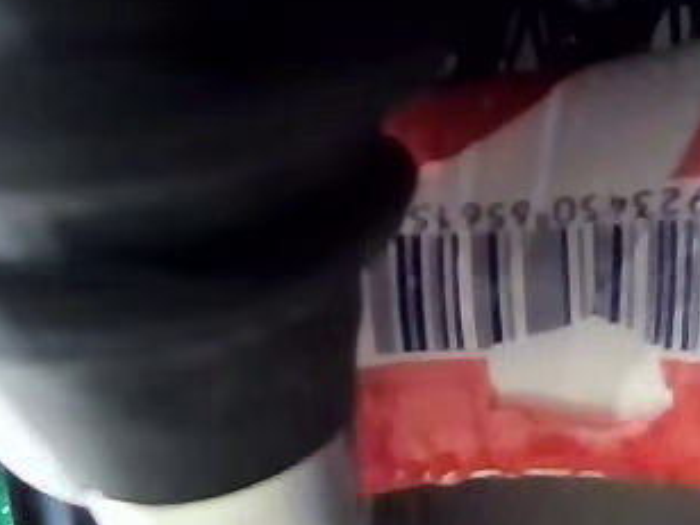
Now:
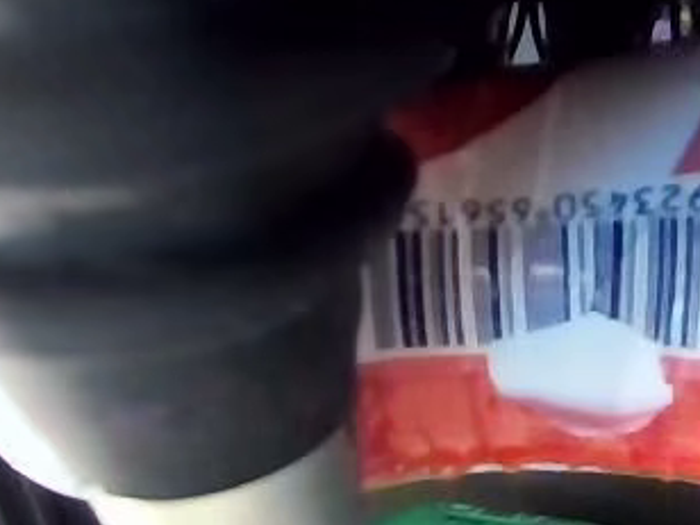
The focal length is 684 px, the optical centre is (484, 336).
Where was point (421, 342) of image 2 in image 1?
moved
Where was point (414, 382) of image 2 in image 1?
moved
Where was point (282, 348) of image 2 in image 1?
on the gripper
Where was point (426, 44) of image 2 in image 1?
on the gripper
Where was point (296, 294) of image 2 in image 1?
on the gripper
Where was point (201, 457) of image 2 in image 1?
on the gripper
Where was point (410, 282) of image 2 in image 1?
on the gripper
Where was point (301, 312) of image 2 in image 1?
on the gripper
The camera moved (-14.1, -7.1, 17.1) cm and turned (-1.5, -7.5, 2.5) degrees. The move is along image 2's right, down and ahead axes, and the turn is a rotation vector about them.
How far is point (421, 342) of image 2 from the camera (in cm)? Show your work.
Match in image 1: it moved, so can't triangulate
Estimated depth: about 9.8 cm
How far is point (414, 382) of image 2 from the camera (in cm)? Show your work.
Match in image 1: it moved, so can't triangulate
Estimated depth: about 10.0 cm
